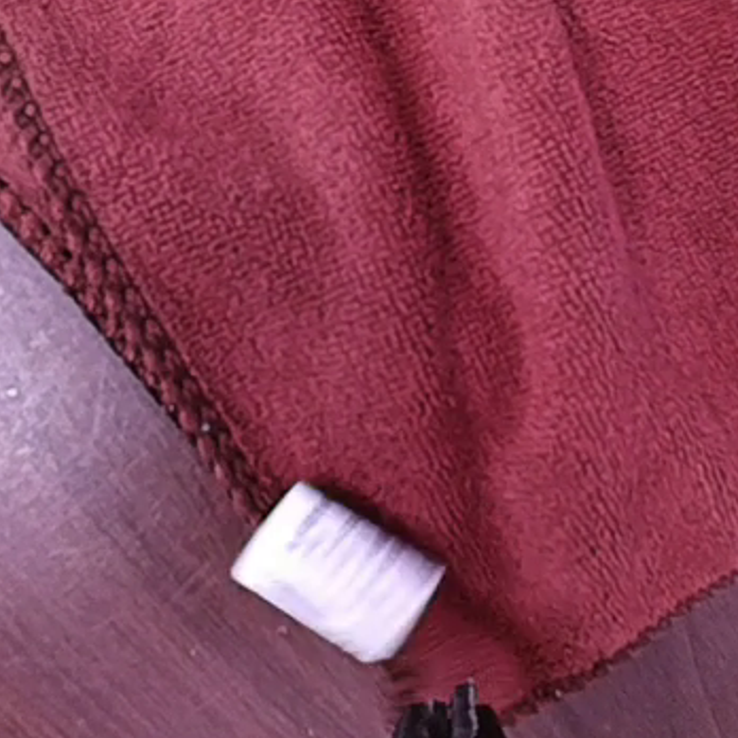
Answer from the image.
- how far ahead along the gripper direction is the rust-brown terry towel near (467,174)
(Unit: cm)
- About 4.0 cm
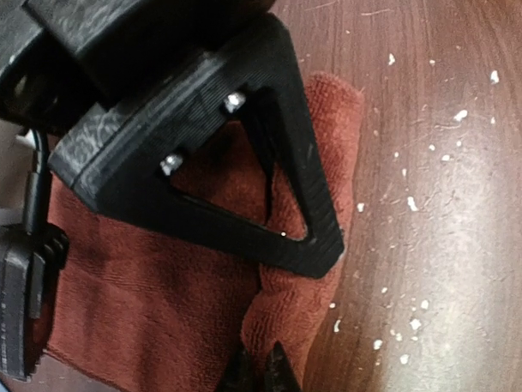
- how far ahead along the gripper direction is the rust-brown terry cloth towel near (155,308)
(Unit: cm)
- About 2.8 cm
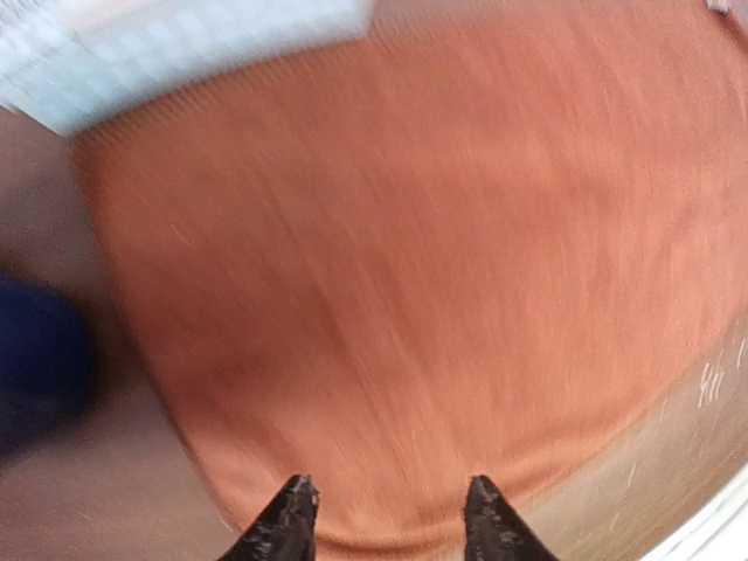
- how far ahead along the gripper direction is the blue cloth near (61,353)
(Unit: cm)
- About 5.5 cm
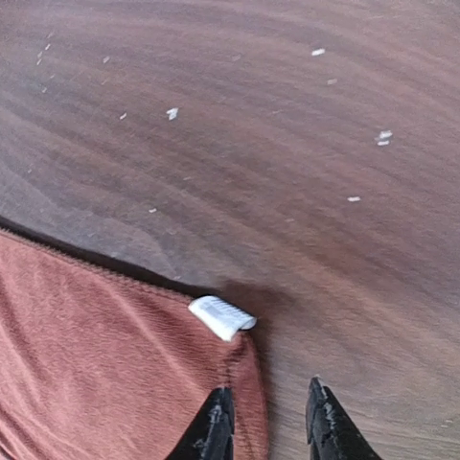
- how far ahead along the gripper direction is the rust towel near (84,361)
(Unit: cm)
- About 5.8 cm
